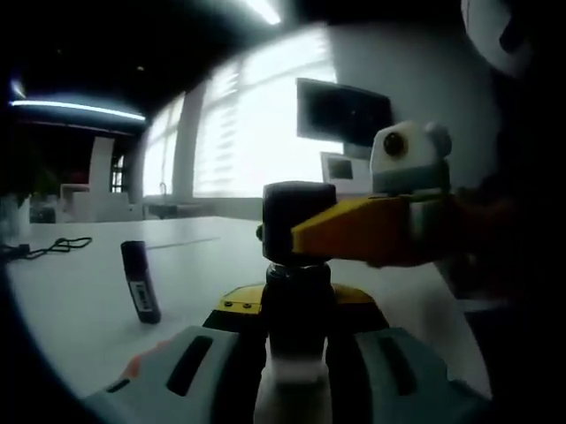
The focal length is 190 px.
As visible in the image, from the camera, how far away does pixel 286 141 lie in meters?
1.504

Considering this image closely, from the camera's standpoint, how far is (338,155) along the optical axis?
102.1 centimetres

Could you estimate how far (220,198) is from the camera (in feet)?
6.271

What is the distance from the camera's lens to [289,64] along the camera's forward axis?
1473 mm

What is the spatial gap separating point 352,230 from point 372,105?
1159 mm

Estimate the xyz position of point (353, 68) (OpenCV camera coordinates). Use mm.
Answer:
(517, -1105, 1156)

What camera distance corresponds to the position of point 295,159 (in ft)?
4.817

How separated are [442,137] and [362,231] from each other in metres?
0.154

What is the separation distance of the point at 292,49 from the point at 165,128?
8.517 feet

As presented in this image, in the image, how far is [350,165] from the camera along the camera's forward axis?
1044 millimetres

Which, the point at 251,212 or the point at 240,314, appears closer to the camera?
the point at 240,314

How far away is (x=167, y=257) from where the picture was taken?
358 mm

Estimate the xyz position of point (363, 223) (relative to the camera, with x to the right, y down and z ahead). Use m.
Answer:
(0.029, 0.007, 0.068)

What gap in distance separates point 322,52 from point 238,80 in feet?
3.399

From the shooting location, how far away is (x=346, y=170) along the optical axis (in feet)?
3.371

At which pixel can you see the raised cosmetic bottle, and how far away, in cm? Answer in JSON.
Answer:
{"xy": [296, 305], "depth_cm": 8.5}

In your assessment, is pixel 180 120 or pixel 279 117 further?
pixel 180 120

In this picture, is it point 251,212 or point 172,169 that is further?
point 172,169
